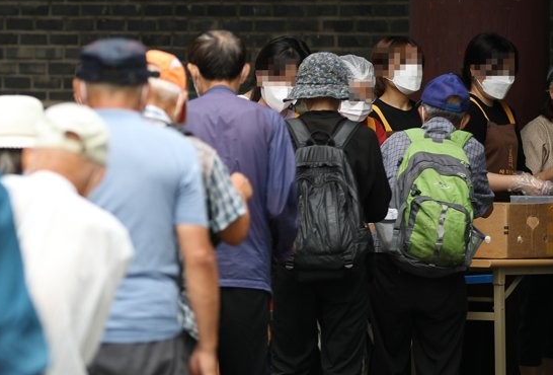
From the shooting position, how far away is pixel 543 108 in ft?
69.6

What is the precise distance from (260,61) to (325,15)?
10.3m

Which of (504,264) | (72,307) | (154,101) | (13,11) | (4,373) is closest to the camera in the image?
(4,373)

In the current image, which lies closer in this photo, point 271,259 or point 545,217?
point 271,259

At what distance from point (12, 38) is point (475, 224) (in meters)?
11.0

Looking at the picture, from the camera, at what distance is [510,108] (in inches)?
820

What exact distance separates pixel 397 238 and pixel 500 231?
1827 millimetres

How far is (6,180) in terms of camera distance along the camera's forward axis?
8714 mm

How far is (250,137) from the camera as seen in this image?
1380 centimetres

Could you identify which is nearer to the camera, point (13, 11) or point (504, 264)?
point (504, 264)

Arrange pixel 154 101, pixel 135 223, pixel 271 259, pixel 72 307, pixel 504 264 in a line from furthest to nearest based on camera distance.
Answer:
pixel 504 264, pixel 271 259, pixel 154 101, pixel 135 223, pixel 72 307

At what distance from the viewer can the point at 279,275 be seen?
15.8 m

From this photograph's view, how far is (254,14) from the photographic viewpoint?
27.4 meters

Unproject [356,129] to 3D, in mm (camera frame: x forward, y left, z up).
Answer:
(15230, -331, 243)

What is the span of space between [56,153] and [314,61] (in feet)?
20.9

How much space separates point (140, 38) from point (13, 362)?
21.7 metres

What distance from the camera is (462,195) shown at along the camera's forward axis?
16.4 metres

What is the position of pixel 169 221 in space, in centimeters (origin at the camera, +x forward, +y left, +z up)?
(1060, 31, -10)

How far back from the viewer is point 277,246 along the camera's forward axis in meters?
14.2

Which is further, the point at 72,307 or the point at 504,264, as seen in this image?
the point at 504,264

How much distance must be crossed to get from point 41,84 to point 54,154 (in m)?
19.7

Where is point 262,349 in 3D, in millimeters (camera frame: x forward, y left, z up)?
(13762, 51, -610)

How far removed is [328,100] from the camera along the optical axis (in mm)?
15283
